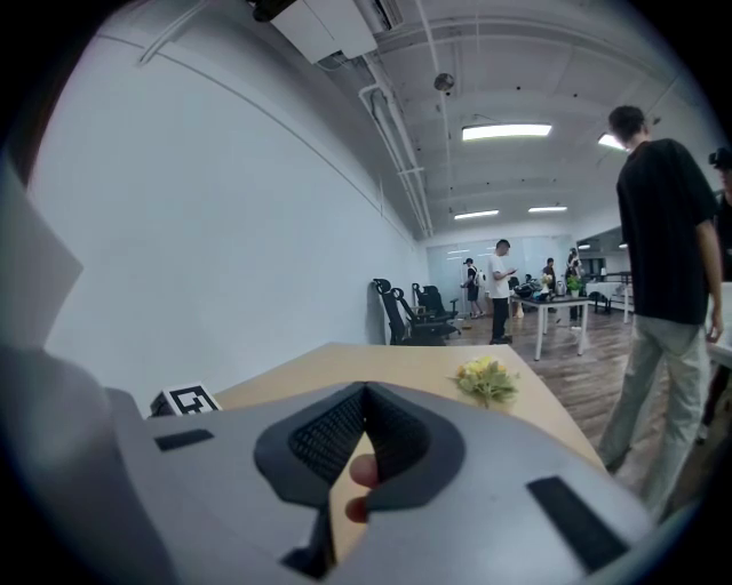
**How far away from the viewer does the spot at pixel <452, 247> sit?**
Looks like 4.74 meters.

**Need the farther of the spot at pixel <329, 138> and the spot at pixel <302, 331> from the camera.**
The more distant is the spot at pixel <329, 138>.

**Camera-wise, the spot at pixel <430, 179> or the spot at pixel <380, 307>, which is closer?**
The spot at pixel <380, 307> is the nearer one.

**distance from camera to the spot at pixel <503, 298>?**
2.18 meters from the camera.

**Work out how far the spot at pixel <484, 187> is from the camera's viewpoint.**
Approximately 3.68 meters.

